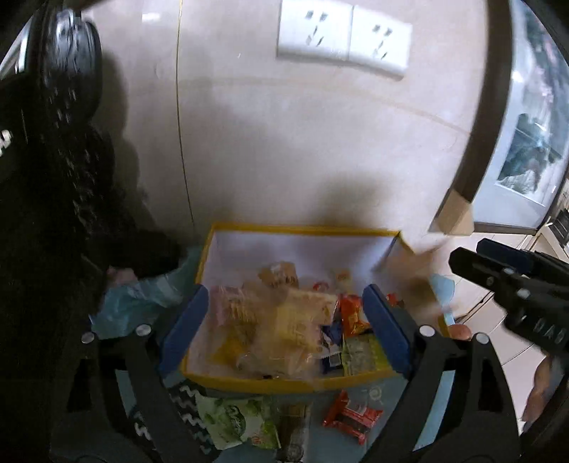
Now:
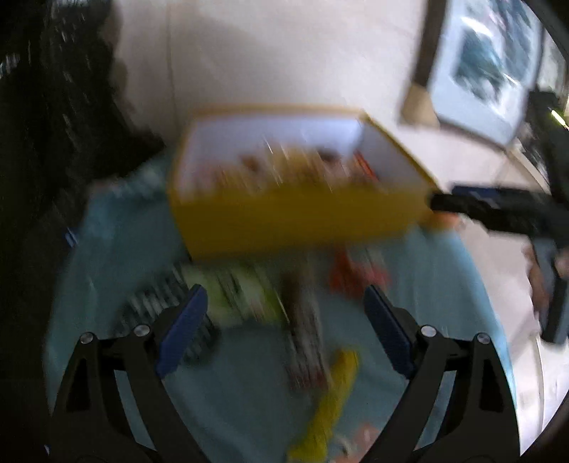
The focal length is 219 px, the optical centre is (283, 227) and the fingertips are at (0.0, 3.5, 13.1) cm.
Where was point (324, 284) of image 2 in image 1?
[321, 420]
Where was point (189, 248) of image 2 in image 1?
[203, 385]
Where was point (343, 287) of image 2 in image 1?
[338, 423]
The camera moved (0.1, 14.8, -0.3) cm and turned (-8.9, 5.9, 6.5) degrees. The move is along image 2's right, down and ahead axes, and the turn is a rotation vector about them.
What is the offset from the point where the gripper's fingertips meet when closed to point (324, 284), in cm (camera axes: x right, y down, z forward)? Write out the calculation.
In image 1: (321, 420)
Lens distortion: too large to triangulate
Estimated depth: about 26.1 cm
Right of the camera: about 5.1 cm
Down from the camera: about 7.0 cm
From the fingertips = (right, down, depth) - fingertips = (5.1, 7.0, 26.1) - (0.0, 3.5, 13.1) = (5.1, 3.5, 13.0) cm
Between the fingers? no
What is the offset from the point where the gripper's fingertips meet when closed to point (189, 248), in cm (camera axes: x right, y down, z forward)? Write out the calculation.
In image 1: (203, 385)
Lens distortion: too large to triangulate
Estimated depth: about 22.1 cm
Right of the camera: about -10.2 cm
Down from the camera: about 2.3 cm
From the fingertips = (right, down, depth) - fingertips = (-10.2, 2.3, 22.1) - (0.0, 3.5, 13.1) = (-10.2, -1.2, 9.0) cm
Between the fingers? no
